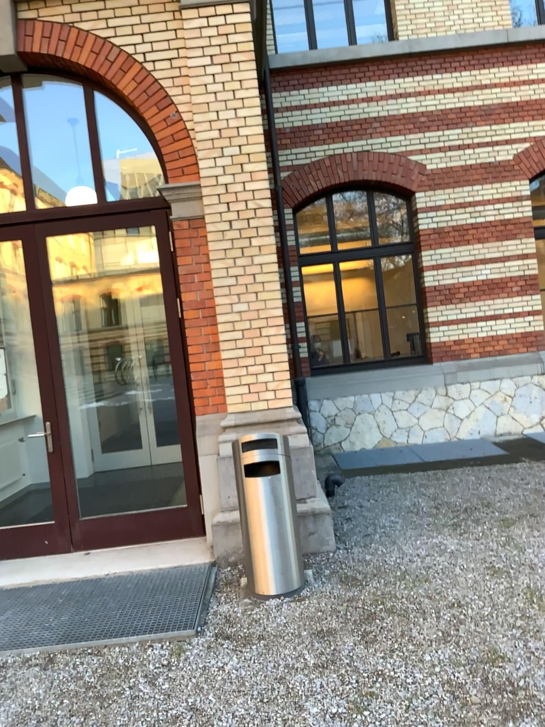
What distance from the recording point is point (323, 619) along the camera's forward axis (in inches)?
135

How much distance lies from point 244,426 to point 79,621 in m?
1.72

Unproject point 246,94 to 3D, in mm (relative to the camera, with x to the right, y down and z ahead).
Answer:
(-184, -1982, 4594)

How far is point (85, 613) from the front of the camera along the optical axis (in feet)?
12.3

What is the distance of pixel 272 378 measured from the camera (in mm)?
4664

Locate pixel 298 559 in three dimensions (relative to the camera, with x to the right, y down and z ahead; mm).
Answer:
(177, 1348, 4012)

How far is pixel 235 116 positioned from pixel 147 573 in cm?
343

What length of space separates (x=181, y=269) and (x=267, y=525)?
215 cm

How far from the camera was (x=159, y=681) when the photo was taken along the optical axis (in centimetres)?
298

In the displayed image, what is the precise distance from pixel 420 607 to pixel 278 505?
1.03 meters

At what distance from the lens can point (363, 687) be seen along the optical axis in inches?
108

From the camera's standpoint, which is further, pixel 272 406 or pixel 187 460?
pixel 187 460

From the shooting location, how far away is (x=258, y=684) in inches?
113

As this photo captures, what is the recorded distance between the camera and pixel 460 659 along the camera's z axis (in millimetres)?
2881

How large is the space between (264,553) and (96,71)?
3.80 metres

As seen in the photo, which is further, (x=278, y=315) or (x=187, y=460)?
(x=187, y=460)

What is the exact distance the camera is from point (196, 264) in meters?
4.78

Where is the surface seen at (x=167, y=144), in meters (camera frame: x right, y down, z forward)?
(-0.82, -1.66, 4.78)

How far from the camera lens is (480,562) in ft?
12.9

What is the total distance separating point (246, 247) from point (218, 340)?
29.6 inches
